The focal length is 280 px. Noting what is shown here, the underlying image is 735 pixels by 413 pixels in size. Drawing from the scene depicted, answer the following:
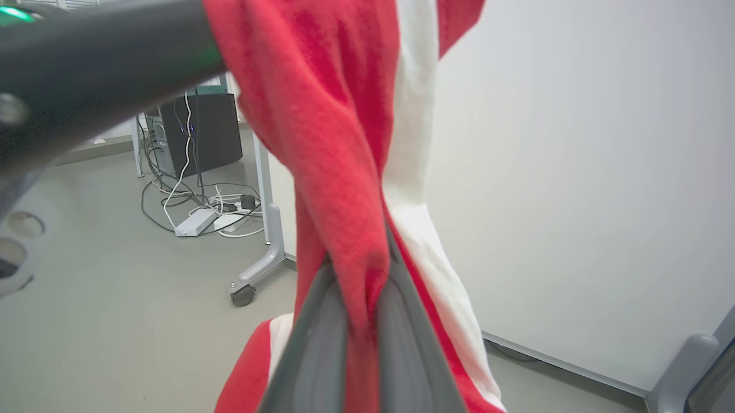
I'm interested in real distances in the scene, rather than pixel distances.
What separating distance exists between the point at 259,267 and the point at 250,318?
0.150m

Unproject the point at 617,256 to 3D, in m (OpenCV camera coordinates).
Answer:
(0.431, 0.088, 0.459)

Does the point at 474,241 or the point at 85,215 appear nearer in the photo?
the point at 474,241

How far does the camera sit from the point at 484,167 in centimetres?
51.8

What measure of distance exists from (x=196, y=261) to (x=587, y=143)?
1.137 m

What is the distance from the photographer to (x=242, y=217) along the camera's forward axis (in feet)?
4.105

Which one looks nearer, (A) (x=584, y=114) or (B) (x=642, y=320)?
(A) (x=584, y=114)

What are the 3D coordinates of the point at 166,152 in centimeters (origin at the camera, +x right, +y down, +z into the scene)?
(-115.2, -30.2, 160.8)

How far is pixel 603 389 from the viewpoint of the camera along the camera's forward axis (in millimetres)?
598

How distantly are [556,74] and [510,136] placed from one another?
0.111 m

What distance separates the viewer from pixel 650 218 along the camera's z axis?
0.419m

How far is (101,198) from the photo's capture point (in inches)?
56.41

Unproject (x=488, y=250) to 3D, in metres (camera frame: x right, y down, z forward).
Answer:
(0.255, 0.095, 0.570)

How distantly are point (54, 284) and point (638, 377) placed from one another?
156.5cm

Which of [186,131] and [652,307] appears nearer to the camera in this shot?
[652,307]

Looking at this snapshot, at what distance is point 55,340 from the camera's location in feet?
2.194

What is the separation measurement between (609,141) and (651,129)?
0.052m

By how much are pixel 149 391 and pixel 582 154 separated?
94.5cm

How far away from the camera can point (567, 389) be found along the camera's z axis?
60.2 cm

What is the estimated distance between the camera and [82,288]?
83.5 centimetres

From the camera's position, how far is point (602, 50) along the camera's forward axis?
38.0 cm

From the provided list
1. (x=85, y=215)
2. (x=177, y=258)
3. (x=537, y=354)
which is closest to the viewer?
(x=537, y=354)

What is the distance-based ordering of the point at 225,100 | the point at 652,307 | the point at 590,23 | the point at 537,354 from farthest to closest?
1. the point at 225,100
2. the point at 537,354
3. the point at 652,307
4. the point at 590,23
